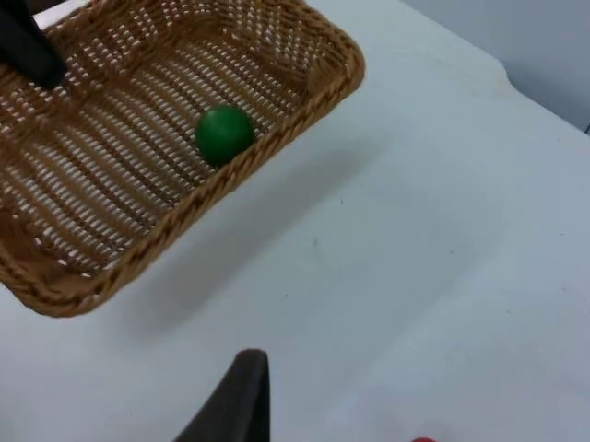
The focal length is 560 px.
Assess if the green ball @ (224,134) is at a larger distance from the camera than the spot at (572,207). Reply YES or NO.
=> NO
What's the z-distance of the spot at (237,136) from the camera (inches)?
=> approximately 17.1 in
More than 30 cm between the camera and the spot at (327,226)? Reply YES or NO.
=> YES
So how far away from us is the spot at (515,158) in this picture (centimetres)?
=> approximately 62.4 cm
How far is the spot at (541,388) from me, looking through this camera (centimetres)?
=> approximately 47.6 cm
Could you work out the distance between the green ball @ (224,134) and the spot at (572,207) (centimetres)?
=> approximately 37.6 cm
